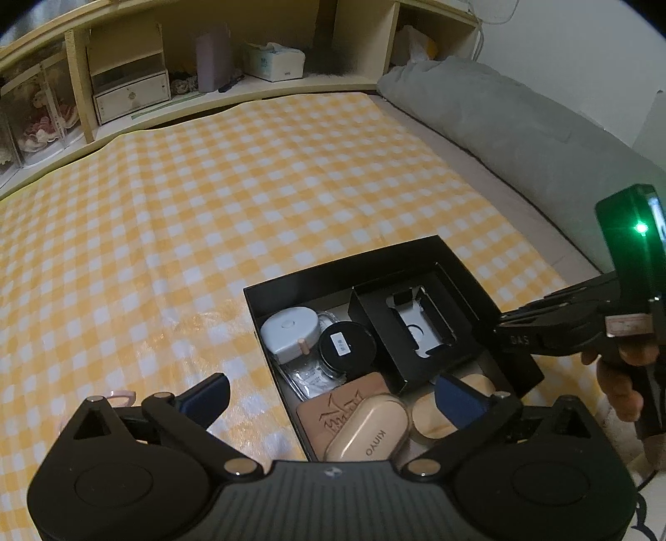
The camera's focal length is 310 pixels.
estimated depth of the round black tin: 25.2 cm
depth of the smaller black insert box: 29.3 cm
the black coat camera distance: not in frame
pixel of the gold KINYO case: (366, 433)
